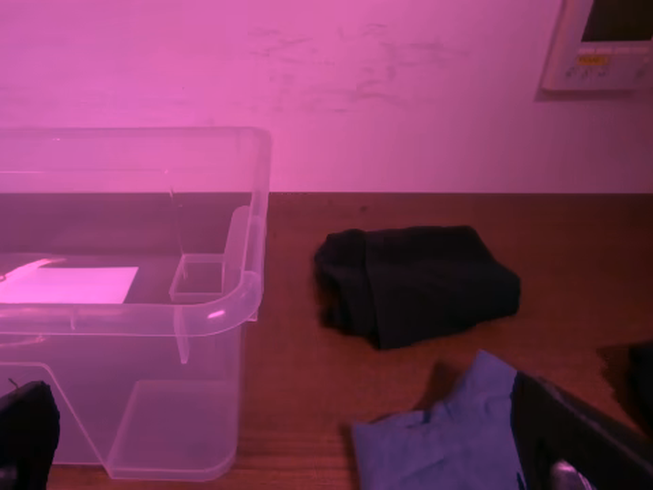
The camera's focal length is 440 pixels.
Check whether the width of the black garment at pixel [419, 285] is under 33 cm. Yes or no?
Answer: yes
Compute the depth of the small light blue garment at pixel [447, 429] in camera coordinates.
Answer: 25.1 cm from the camera.
